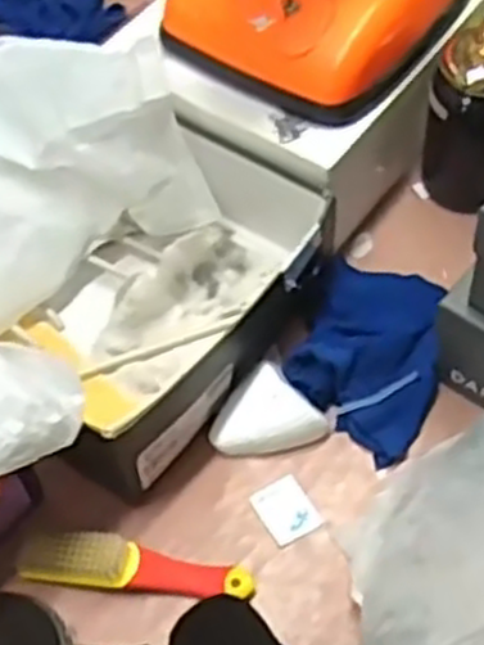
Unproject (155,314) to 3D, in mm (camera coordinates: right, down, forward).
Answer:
(-65, -5, 785)

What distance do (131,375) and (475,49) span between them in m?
0.358

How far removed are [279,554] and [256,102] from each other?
339 millimetres

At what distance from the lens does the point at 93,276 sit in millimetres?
821

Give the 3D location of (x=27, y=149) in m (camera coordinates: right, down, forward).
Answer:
(-0.159, -0.128, 0.789)

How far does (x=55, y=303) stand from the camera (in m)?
0.809

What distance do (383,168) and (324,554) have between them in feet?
1.114

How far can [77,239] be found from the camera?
0.799 meters

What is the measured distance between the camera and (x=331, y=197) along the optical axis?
2.448 feet

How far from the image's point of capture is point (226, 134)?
2.547 feet

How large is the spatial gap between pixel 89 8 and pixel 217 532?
55.8 centimetres

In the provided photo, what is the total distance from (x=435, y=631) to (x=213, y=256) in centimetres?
40.6

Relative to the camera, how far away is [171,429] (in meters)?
0.699

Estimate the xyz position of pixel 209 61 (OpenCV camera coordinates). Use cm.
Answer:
(-2.2, -19.7, 78.4)

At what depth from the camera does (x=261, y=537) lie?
0.690m

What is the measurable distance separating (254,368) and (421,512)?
0.581 ft

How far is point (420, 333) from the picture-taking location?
2.592 ft

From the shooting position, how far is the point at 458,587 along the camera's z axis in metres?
0.523
